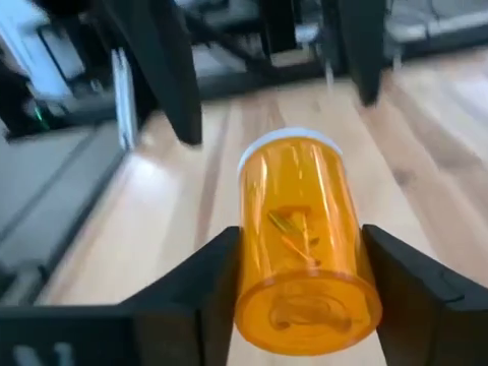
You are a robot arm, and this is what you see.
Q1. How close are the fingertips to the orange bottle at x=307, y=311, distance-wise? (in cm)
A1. 3.1 centimeters.

